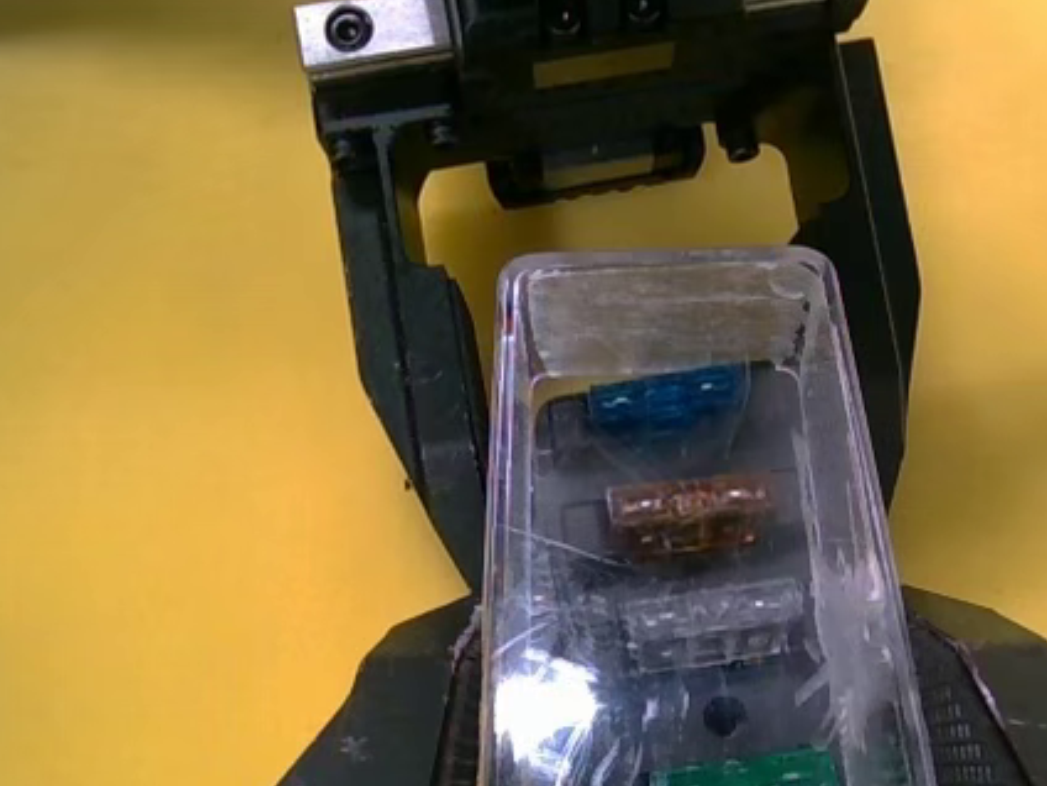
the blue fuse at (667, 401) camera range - 11 centimeters
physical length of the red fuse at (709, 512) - 2 centimeters
